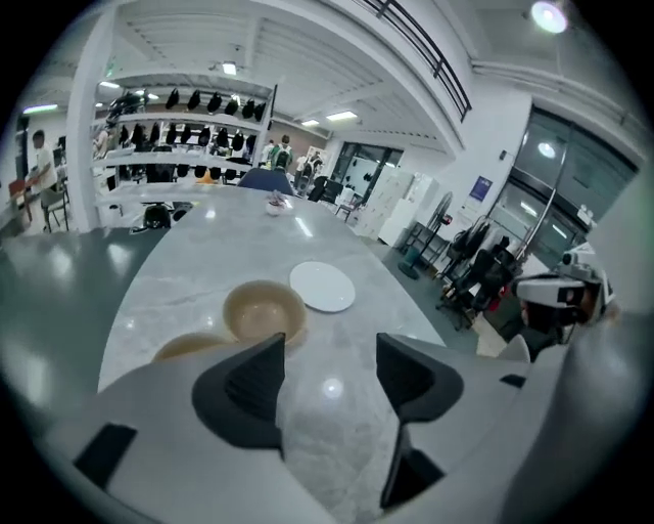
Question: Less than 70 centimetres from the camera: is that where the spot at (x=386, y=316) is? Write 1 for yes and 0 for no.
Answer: 1

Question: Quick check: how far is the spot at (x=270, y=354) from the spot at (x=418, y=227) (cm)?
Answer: Roughly 350.2 centimetres

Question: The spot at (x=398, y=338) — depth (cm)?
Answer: Roughly 7.7 centimetres

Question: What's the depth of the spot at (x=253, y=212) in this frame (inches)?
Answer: Roughly 21.6 inches

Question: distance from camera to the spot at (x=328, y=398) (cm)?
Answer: Roughly 17.0 centimetres

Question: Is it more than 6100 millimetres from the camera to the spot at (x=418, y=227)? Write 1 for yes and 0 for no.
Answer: 0

